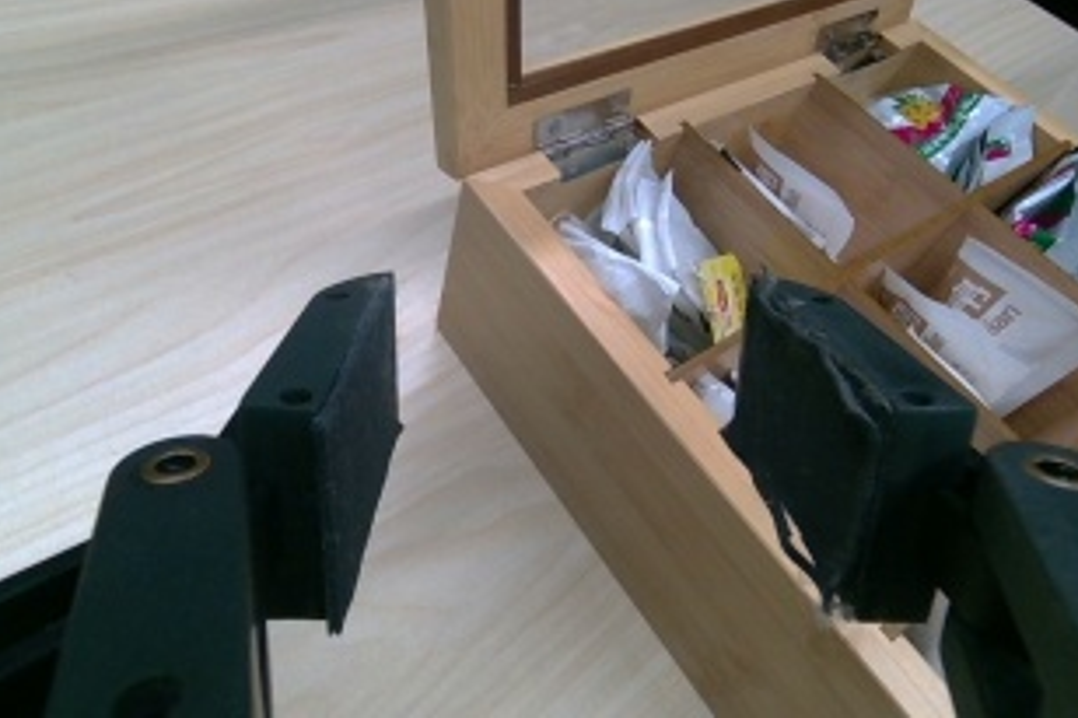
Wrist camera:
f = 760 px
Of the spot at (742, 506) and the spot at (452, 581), the spot at (452, 581) is lower.
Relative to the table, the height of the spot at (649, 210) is 7.4 cm.
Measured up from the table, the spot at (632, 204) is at 7.4 cm.
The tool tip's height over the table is 13.2 cm.
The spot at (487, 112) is 8.8 cm above the table.
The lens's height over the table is 22.4 cm.
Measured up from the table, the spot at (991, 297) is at 6.1 cm.
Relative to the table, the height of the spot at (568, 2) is 10.4 cm.
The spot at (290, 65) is 0.0 cm above the table.
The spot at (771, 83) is 7.4 cm above the table.
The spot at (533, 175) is 7.4 cm above the table.
